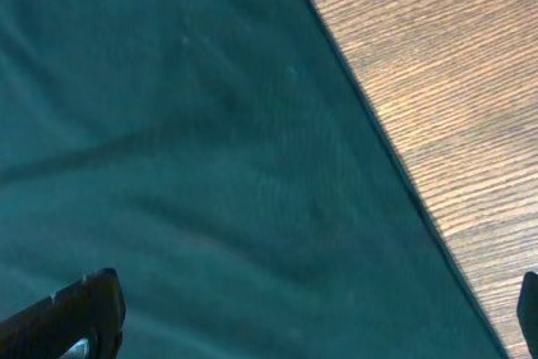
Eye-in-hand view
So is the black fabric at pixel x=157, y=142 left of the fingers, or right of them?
Relative to the gripper, the black fabric at pixel x=157, y=142 is on the left.
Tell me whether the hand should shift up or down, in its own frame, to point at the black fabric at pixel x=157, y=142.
In the tool frame, the vertical direction toward the black fabric at pixel x=157, y=142 is down.
